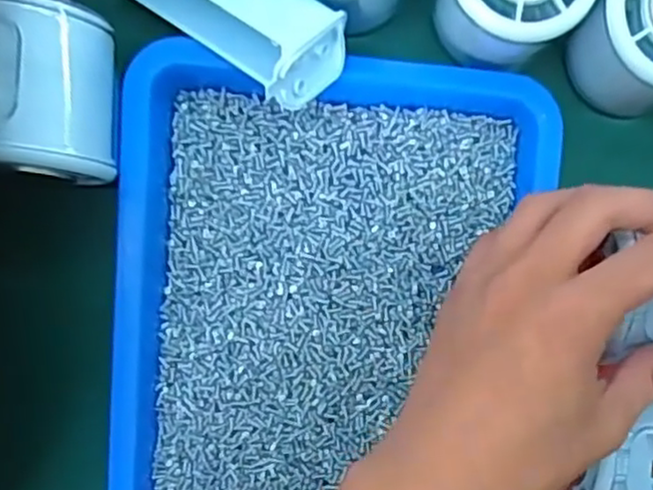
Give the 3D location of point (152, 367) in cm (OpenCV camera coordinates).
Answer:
(-7.1, 5.2, 28.7)

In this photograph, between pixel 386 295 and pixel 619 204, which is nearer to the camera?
pixel 619 204

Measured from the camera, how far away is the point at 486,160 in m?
0.290

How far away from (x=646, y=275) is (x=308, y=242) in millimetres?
144

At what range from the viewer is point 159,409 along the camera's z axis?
0.290 metres

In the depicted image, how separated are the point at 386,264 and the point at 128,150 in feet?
0.367

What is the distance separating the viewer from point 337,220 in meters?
0.296

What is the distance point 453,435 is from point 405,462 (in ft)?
0.072

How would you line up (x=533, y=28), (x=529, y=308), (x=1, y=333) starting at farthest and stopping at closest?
(x=1, y=333)
(x=533, y=28)
(x=529, y=308)

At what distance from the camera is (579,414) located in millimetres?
197

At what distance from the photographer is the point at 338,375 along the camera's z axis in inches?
11.33

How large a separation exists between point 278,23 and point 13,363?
184mm

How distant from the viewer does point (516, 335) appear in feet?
0.660

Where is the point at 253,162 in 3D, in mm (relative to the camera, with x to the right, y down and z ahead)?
(-29, -33, 297)

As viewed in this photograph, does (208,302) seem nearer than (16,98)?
No

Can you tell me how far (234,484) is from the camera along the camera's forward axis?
285 millimetres

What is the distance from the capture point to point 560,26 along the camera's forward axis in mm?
247

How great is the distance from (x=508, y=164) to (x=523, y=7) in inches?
2.59

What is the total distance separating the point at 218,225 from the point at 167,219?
21 millimetres

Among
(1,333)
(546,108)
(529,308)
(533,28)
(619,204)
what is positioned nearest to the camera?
(529,308)

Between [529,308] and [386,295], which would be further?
[386,295]

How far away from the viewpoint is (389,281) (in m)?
0.294

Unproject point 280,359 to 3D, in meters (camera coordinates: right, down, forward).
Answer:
(-0.019, 0.050, 0.290)
